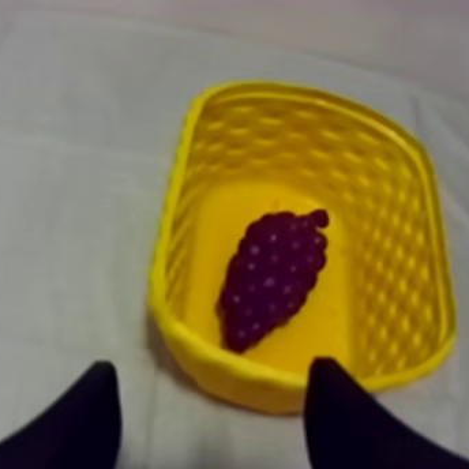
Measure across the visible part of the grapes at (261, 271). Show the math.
Physical size ≈ 5.6 cm
Edge pixels: (232, 257), (307, 295)
Size in pixels = sqrt((307 - 232)^2 + (295 - 257)^2) = 84 px
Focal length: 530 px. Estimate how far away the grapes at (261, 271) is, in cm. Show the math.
Depth = focal length * physical size / size in pixels = 530 * 5.6 / 84 = 35.3 cm
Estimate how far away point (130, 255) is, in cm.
38.7
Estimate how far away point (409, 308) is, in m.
0.332
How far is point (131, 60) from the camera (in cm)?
49.3
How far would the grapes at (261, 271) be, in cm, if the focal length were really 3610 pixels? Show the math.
Depth = focal length * physical size / size in pixels = 3610 * 5.6 / 84 = 240.7 cm
